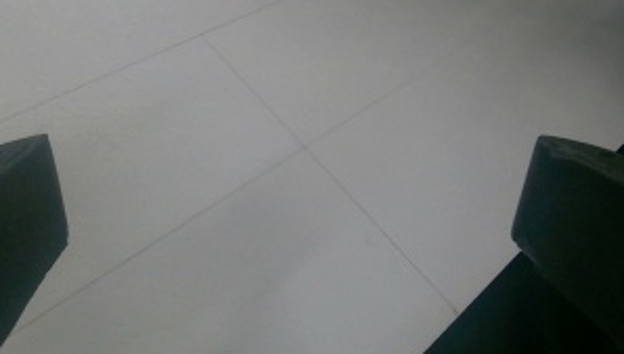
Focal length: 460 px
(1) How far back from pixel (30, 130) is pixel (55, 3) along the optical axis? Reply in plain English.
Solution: Pixel (55, 3) is farther by 1.7 inches.
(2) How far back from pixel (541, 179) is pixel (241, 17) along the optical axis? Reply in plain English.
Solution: Pixel (241, 17) is farther by 7.6 inches.
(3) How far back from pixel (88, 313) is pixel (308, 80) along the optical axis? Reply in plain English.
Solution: Pixel (308, 80) is farther by 3.6 inches.
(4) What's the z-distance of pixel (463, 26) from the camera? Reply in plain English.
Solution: 12.6 inches.
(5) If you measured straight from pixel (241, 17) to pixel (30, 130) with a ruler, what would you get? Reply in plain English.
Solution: About 5.4 inches.
